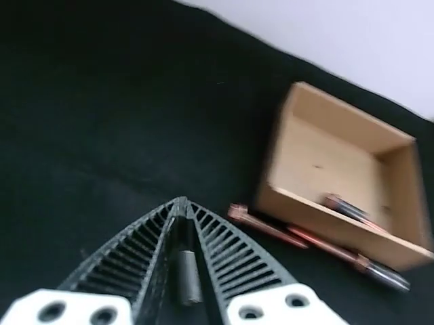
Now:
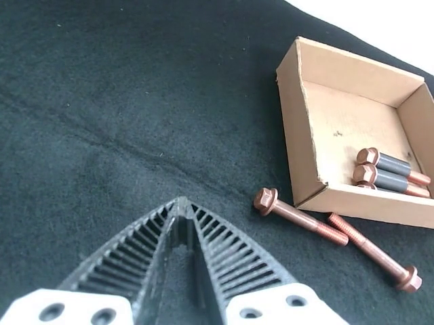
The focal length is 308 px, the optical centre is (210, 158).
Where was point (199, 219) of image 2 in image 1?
on the gripper
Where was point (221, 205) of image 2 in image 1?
hidden
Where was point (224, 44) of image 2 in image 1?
[206, 84]
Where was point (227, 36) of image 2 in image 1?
[209, 77]
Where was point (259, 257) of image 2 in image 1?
on the gripper
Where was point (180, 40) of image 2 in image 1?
[167, 81]
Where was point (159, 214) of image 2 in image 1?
on the gripper
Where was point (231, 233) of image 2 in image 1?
on the gripper
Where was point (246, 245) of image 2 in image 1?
on the gripper
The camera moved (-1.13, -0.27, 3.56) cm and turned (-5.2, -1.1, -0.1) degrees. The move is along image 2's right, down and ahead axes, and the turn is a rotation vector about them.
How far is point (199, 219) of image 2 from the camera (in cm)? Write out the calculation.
In image 1: it moves with the camera, so can't triangulate
Estimated depth ≈ 11.7 cm
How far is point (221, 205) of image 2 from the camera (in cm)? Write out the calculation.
In image 1: hidden, so can't triangulate
Estimated depth ≈ 20.6 cm
